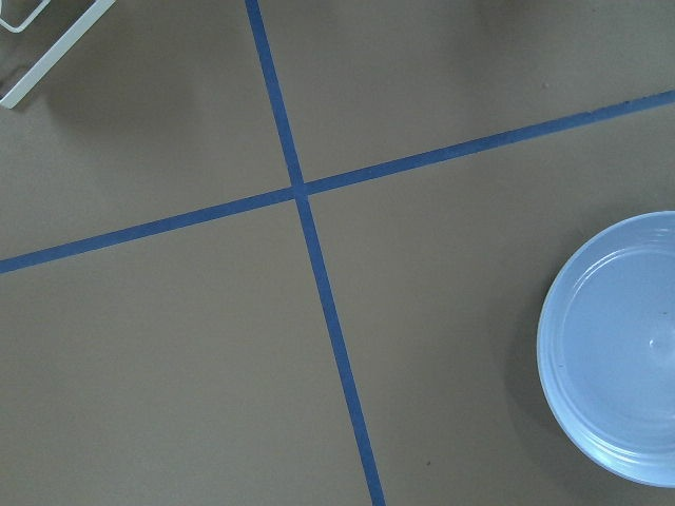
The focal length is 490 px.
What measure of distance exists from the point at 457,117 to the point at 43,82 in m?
0.324

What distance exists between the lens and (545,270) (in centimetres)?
37.7

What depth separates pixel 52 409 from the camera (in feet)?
1.248

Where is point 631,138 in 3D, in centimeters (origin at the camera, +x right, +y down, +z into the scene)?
(22.7, -9.1, 37.8)

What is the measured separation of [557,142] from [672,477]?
0.267m

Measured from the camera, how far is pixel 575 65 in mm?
380

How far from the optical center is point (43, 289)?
15.00 inches

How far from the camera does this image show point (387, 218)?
378 mm

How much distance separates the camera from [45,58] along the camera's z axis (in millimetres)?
377

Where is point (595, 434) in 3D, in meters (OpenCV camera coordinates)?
(0.196, 0.137, 0.373)

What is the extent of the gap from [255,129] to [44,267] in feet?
0.644

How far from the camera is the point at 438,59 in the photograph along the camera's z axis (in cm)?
38.0

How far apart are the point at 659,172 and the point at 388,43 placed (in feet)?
0.761

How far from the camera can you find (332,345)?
380mm
